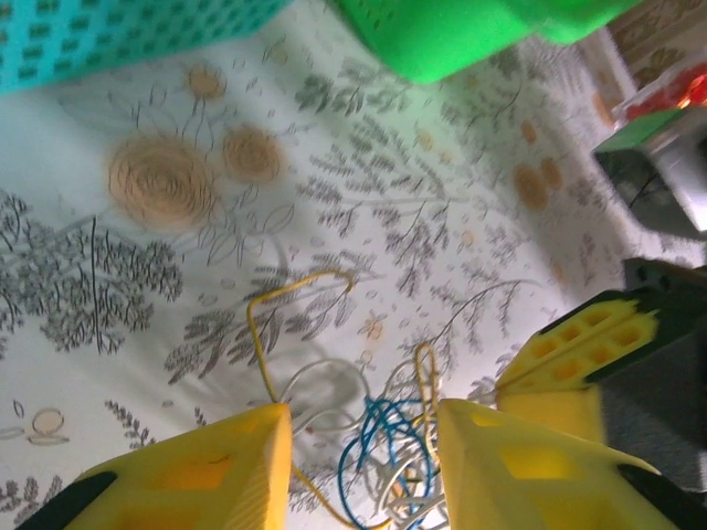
The teal basket at [52, 39] stays put; if you carried the green basket at [425, 39] there, would you move it right or left across the image?
Answer: left
depth relative to the camera, the teal basket at [52, 39] vs the green basket at [425, 39]: farther or closer?
Answer: closer
